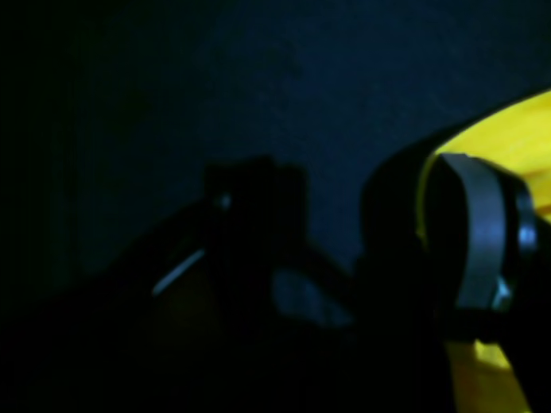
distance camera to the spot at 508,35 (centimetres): 15.9
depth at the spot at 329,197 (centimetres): 16.7
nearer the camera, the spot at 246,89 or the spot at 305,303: spot at 305,303
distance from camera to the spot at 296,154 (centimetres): 17.5
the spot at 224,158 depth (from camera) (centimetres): 18.4
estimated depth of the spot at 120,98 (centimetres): 20.3
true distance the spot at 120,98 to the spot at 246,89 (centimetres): 5.5
